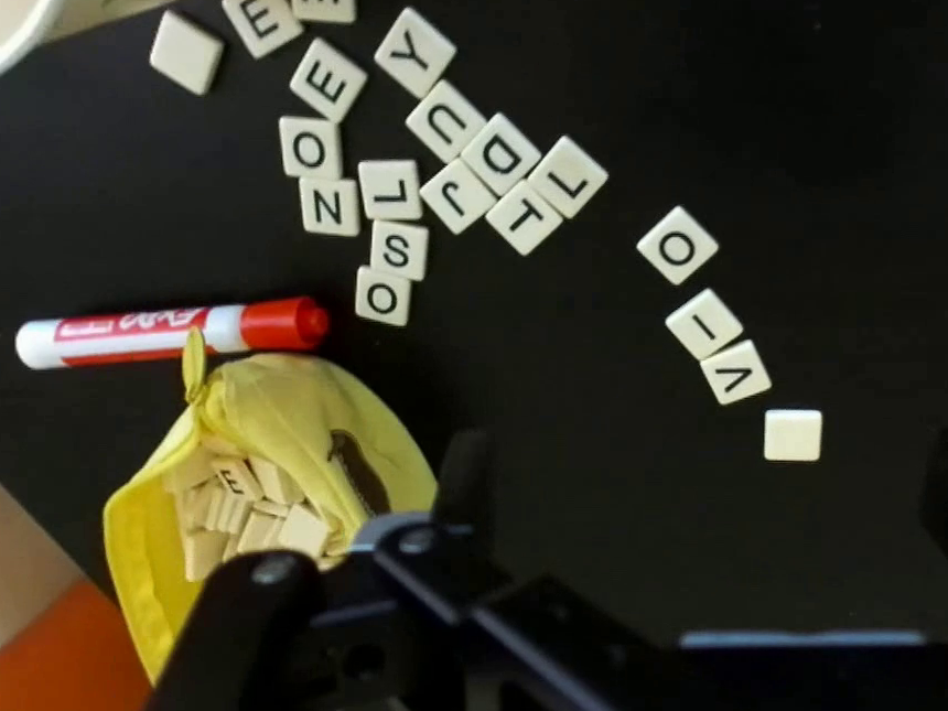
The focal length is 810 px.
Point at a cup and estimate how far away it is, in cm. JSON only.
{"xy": [88, 2], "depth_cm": 15.8}
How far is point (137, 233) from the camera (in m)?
0.293
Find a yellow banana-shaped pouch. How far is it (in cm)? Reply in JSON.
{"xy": [325, 409], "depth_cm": 27.6}
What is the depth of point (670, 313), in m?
0.273
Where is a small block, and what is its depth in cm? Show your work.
Position in the image: (502, 155)
Edge pixels: (478, 133), (521, 176)
Size in pixels = √((521 − 478)² + (176 − 133)²) = 61 px
Real size ≈ 1.9 cm
Depth = focal length × real size / size in pixels = 810 × 1.9 / 61 = 25.2 cm
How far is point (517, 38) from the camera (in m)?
0.241
